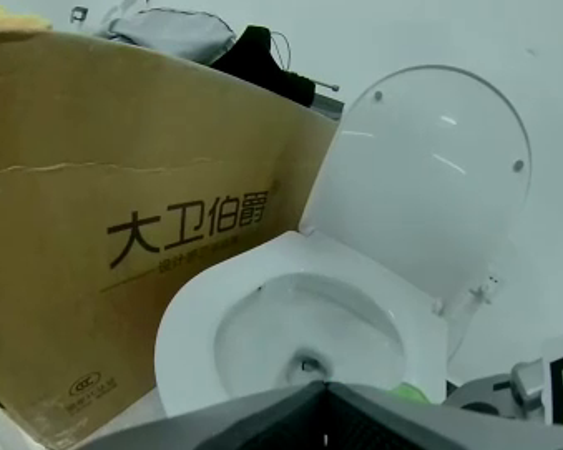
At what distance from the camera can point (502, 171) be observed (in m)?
0.318

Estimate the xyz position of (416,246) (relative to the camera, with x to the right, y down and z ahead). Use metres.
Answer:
(0.244, 0.035, 0.414)

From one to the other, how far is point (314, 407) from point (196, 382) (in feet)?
0.504

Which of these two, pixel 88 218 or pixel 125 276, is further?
pixel 125 276

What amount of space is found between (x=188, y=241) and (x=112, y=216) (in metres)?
0.147

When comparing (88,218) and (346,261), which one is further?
(346,261)

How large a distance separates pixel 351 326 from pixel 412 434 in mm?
448

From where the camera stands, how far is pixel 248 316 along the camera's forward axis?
39.9cm

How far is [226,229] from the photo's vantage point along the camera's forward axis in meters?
0.495

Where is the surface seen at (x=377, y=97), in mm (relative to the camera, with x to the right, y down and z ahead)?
(167, -238, 417)

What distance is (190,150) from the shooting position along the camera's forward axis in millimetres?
344

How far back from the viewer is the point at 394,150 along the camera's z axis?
415 mm

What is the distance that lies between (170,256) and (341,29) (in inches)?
29.60

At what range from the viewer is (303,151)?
1.952 feet

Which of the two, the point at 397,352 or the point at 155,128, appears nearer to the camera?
the point at 155,128

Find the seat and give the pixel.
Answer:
(198, 316)

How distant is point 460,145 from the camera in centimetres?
35.3

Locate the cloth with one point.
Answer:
(409,392)

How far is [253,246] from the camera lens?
23.72 inches
